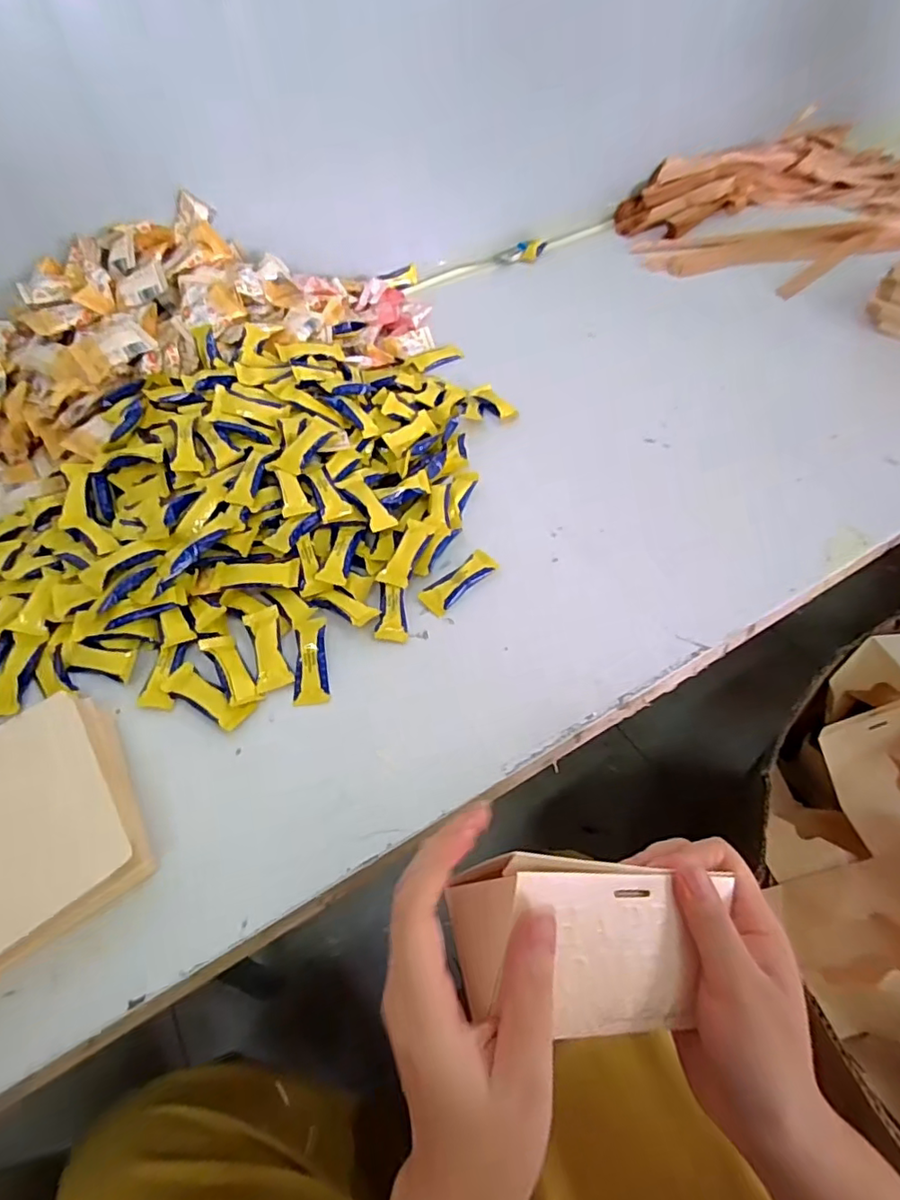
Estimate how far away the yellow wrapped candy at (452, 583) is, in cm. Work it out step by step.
Edge pixels: (424, 608), (488, 554)
Real size: about 6.7 cm
Size in pixels = sqrt((488 - 424)^2 + (608 - 554)^2) = 84 px
Focal length: about 570 px
Depth = focal length * real size / size in pixels = 570 * 6.7 / 84 = 45.5 cm
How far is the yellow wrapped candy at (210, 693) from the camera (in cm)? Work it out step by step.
Edge pixels: (167, 676), (247, 719)
Real size: about 6.3 cm
Size in pixels = sqrt((247 - 167)^2 + (719 - 676)^2) = 91 px
Depth = focal length * real size / size in pixels = 570 * 6.3 / 91 = 39.5 cm
